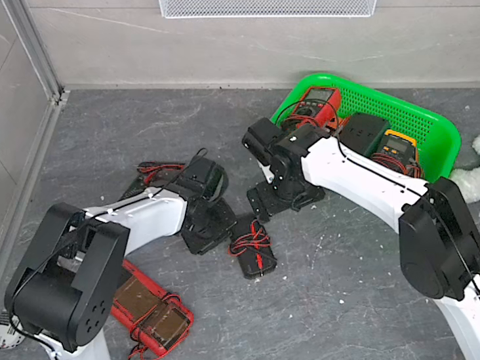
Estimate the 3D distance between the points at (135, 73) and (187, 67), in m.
0.136
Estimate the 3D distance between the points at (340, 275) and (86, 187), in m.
0.571
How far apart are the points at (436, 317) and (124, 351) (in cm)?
55.9
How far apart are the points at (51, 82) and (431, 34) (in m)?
0.951
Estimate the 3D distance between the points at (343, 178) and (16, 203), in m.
0.792
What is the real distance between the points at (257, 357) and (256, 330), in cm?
4.3
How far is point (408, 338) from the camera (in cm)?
84.1
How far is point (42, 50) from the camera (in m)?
1.159
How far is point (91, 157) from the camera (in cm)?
109.7
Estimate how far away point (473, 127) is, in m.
1.146
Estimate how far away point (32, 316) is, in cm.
48.9
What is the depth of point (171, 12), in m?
0.968
